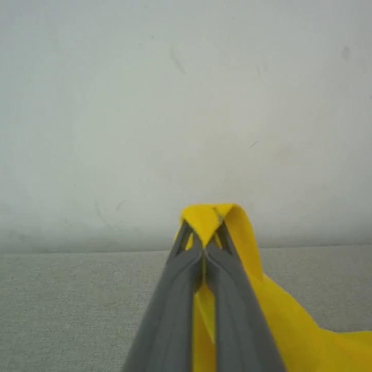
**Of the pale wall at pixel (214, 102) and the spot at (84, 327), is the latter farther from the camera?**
Nope

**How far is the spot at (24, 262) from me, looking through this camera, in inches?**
Approx. 13.8 inches

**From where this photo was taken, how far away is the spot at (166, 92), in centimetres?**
Approx. 32.2 centimetres

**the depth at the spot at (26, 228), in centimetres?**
Approx. 49.6 centimetres

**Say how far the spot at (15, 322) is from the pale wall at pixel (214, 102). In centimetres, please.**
Approx. 33.4 centimetres

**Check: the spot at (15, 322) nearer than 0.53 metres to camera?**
Yep

